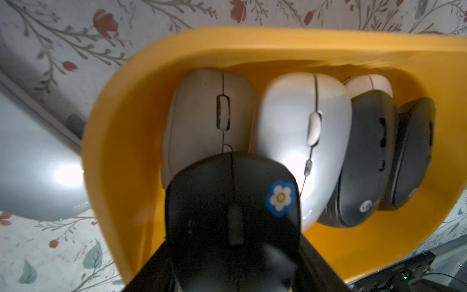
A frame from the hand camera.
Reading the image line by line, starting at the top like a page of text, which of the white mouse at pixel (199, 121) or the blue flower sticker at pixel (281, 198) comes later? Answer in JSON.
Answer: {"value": "the blue flower sticker"}
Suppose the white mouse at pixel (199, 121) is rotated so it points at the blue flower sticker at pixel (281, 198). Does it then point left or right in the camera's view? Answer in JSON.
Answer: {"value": "right"}
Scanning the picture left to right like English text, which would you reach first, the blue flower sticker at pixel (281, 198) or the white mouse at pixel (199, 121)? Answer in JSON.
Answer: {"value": "the white mouse"}
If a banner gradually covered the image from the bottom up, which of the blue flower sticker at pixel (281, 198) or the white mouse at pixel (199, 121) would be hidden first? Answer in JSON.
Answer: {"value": "the blue flower sticker"}
